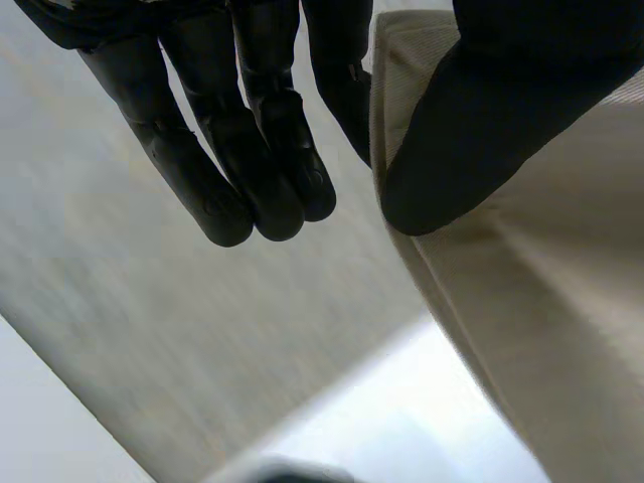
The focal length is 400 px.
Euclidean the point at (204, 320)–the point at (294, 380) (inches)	6.7
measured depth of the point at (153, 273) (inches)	22.1
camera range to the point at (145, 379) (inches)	22.8
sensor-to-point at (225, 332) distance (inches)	23.3
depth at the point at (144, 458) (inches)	23.4
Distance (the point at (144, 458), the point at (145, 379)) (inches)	5.0
